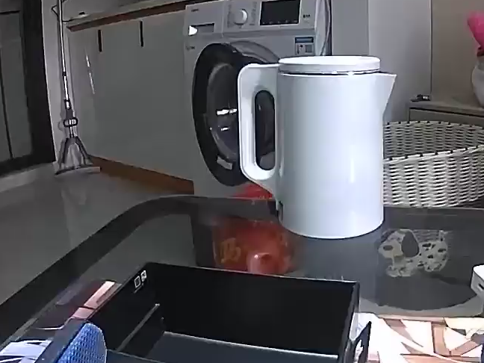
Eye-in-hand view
Prompt: Is the black box at (244, 361) supposed to come closer to the camera or go farther from the camera to get to the white kettle?
Response: farther

Prompt: Is the white kettle under 10 centimeters wide?
Response: no

Prompt: In the wrist camera image, which vertical direction is the white kettle from the black box at (244, 361)? Reply with down or up.
Response: up

Prompt: In comparison with the black box at (244, 361), is the white kettle positioned left or right in the photo?
Response: right

